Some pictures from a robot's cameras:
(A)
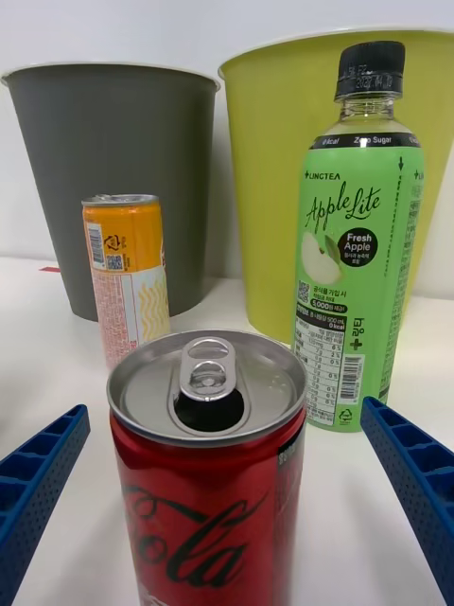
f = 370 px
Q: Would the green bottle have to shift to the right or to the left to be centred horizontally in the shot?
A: Left
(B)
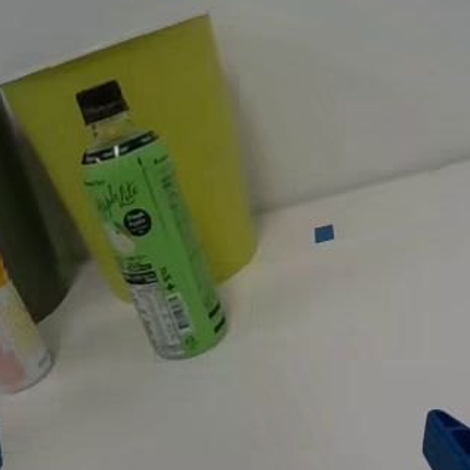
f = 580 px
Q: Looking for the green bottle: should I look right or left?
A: Left
